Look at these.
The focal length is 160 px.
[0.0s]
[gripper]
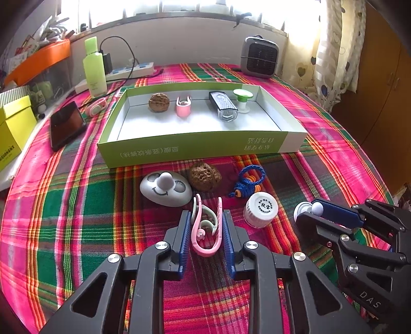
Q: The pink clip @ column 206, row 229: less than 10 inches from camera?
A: yes
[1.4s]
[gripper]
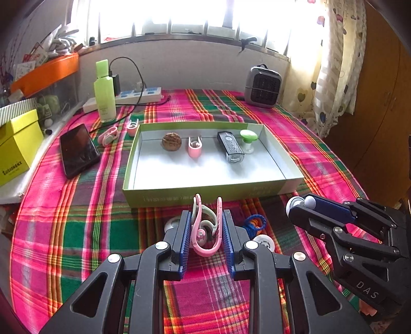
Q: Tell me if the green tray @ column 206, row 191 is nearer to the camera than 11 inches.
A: yes
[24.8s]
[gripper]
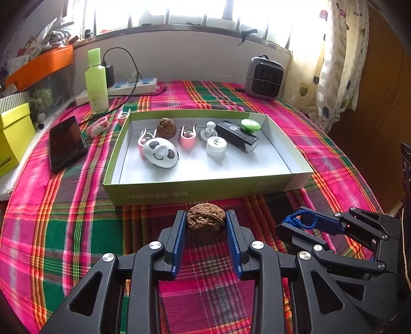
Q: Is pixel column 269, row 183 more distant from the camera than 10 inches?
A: no
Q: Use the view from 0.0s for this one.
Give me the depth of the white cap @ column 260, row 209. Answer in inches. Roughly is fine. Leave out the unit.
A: 5
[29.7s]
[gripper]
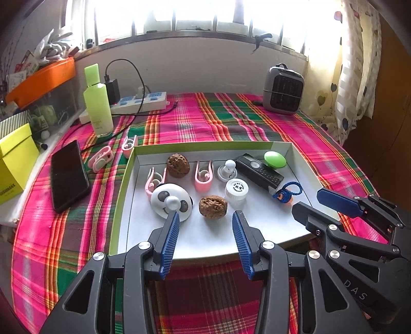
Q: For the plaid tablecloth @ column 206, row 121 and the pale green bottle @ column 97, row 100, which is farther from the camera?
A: plaid tablecloth
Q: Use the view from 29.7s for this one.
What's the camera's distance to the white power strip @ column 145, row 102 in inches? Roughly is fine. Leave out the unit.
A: 13
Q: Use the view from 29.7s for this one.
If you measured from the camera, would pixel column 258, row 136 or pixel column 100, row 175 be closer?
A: pixel column 100, row 175
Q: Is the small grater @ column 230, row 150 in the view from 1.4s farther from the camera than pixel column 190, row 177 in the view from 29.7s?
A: yes
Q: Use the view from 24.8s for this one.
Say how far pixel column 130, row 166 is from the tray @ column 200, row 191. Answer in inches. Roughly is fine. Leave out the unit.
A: 4
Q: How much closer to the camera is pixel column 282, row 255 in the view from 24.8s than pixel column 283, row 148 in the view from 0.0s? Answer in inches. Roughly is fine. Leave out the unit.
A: 4
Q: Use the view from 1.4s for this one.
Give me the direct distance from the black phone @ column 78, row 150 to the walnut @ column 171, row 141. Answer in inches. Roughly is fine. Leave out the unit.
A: 7
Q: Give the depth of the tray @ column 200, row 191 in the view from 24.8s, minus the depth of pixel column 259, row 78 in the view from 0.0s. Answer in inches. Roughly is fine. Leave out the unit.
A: -10
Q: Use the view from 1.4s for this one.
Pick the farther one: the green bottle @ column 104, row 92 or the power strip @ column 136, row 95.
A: power strip
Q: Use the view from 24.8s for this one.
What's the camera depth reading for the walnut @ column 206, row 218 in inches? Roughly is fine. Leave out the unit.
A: 4
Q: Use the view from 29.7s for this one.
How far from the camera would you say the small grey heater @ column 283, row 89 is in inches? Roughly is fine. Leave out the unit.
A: 13
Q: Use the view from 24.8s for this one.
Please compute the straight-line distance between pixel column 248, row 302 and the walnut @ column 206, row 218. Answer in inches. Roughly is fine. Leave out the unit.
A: 3
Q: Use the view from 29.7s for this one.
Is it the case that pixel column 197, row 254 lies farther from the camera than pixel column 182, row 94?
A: no
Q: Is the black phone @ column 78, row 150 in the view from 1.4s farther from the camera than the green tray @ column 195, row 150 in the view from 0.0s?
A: yes
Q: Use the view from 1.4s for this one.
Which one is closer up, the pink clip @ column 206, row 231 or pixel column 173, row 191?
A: pink clip @ column 206, row 231
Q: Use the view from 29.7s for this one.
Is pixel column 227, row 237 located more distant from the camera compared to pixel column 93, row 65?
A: no
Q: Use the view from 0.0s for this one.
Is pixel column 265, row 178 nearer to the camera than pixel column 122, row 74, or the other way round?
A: pixel column 265, row 178
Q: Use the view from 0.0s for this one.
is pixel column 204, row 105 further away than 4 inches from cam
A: yes
